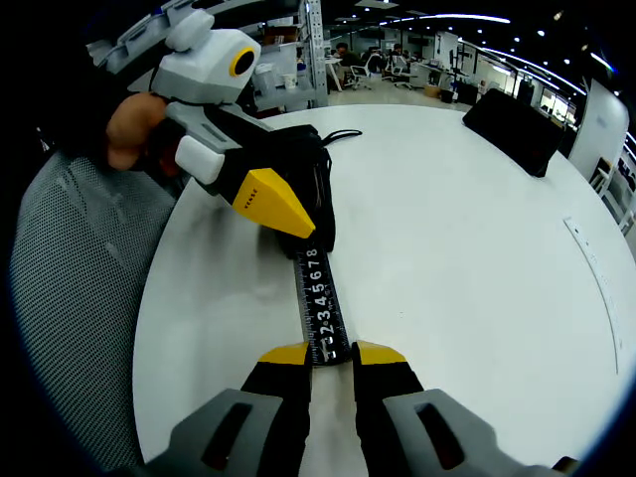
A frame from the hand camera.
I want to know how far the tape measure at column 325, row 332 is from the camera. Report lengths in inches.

Roughly 5 inches

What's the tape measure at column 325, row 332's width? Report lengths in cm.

Roughly 2 centimetres

